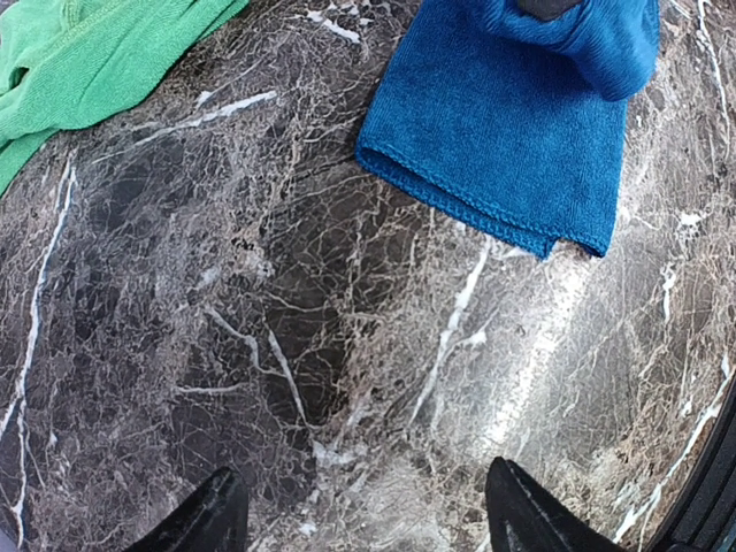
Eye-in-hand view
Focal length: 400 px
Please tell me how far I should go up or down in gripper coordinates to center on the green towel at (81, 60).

13.2 centimetres up

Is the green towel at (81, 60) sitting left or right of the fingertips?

left

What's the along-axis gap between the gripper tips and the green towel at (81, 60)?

12.4 centimetres

